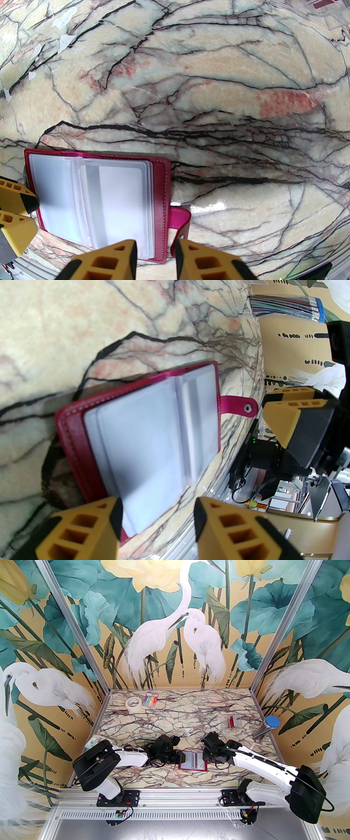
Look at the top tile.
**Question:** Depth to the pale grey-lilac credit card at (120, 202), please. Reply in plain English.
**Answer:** The pale grey-lilac credit card at (120, 202) lies at roughly 142 mm from the camera.

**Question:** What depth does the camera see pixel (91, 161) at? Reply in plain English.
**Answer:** The camera sees pixel (91, 161) at a depth of 144 mm.

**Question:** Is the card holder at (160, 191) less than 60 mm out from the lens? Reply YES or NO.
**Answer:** NO

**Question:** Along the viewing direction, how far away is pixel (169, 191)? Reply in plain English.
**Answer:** Along the camera's viewing axis, pixel (169, 191) is 138 mm out.

